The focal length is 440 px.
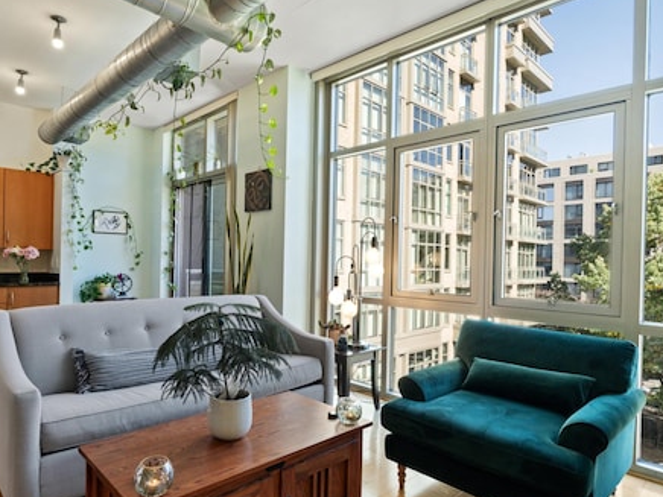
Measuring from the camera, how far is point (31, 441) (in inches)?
71.0

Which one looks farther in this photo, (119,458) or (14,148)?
(14,148)

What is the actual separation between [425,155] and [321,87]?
141 cm

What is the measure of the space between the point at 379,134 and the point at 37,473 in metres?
3.60

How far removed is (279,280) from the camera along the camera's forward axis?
433 cm

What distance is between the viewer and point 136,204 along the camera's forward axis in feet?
20.1

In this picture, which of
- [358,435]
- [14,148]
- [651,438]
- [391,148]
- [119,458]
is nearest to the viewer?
[119,458]

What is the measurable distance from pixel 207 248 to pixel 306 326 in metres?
1.94

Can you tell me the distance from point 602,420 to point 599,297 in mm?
1172

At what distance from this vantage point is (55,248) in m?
5.22

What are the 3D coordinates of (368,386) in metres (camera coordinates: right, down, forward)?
(0.34, 1.33, 4.19)

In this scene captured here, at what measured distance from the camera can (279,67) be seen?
433 centimetres

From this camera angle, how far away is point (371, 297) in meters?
4.12

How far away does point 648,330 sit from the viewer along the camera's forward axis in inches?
108

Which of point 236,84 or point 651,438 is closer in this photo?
point 651,438

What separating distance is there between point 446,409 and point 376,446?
908mm

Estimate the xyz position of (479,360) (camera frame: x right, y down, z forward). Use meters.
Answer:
(0.91, 0.70, 2.80)

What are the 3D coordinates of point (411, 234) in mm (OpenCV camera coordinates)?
(686, -117, 3934)

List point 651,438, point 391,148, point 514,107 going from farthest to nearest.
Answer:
point 391,148
point 514,107
point 651,438

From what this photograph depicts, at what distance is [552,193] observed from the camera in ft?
10.3

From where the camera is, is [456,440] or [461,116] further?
[461,116]

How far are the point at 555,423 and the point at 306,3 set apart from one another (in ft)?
10.2

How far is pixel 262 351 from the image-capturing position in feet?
5.74
